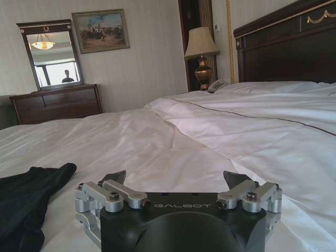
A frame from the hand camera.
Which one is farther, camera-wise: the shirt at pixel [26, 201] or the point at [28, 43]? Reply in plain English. Looks like the point at [28, 43].
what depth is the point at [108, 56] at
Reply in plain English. Close to 3.44 m.
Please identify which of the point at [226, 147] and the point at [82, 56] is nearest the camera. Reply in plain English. Looks like the point at [226, 147].
